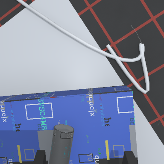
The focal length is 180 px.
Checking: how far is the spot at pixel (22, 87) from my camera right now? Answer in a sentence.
Measured from the camera, the spot at pixel (22, 87) is 204 mm away.
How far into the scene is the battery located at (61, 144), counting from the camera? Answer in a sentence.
Along the camera's viewing axis, the battery located at (61, 144) is 152 mm out.
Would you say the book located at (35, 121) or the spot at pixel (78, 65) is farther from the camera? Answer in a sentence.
Of the book located at (35, 121) and the spot at pixel (78, 65), the one with the larger depth is the spot at pixel (78, 65).
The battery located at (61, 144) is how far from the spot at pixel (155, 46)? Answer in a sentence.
A string stretched from the spot at pixel (155, 46) to the battery located at (61, 144) would measure 135 mm.
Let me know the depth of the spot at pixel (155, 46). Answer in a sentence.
Relative to the camera, the spot at pixel (155, 46) sits at a depth of 190 mm.
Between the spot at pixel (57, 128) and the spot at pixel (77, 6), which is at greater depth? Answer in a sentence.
Looking at the spot at pixel (57, 128) and the spot at pixel (77, 6), the one further back is the spot at pixel (77, 6).
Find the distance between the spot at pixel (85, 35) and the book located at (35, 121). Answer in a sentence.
In the real scene, the spot at pixel (85, 35) and the book located at (35, 121) are separated by 103 mm, point to point.
